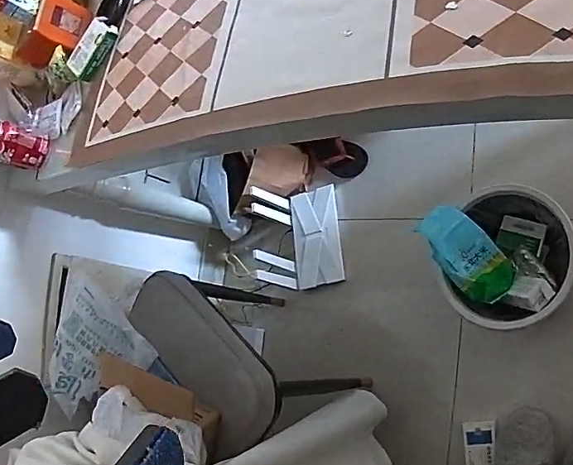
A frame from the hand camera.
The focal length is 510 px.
the surface at (261, 400) distance from the surface at (310, 160)	765 mm
the surface at (310, 160) vs the surface at (417, 297) closest	the surface at (417, 297)
camera depth of the surface at (383, 117)	490 mm
the surface at (156, 28) camera distance	740 mm
range to the surface at (261, 400)	833 mm
the surface at (36, 127) depth from viewpoint	855 mm
